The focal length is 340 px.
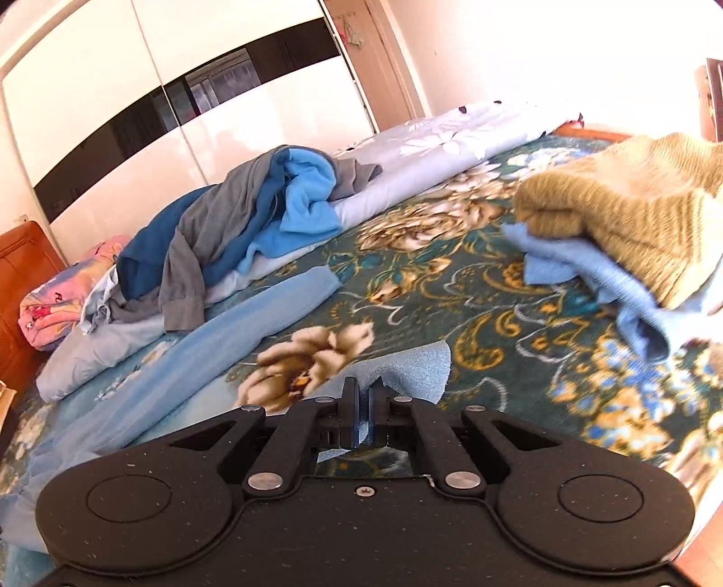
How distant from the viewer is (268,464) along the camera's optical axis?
6.1cm

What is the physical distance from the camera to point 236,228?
1.759ft

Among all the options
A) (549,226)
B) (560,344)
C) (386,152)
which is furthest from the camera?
(386,152)

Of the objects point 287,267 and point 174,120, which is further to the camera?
point 174,120

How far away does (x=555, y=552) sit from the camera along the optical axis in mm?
34

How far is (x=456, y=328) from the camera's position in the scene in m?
0.285

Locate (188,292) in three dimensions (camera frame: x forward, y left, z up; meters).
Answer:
(0.488, 0.287, 0.014)

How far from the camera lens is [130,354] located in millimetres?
550

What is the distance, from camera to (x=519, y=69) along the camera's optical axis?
1.775 metres

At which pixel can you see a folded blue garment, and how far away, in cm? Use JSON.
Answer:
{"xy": [588, 271], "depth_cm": 21.3}

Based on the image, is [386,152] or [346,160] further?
[386,152]

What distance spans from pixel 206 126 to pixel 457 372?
189.9 cm

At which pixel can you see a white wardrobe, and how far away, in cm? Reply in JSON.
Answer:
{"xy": [181, 113], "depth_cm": 144.2}

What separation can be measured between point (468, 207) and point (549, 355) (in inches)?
12.94

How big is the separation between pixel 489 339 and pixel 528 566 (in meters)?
0.238

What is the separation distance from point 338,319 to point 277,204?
26.5cm

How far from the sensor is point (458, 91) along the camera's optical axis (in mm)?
2515

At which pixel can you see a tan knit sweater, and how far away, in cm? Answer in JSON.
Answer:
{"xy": [633, 203], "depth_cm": 17.1}

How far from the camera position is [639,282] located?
7.47 inches

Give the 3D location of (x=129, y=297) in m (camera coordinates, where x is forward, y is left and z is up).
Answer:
(0.545, 0.470, 0.008)
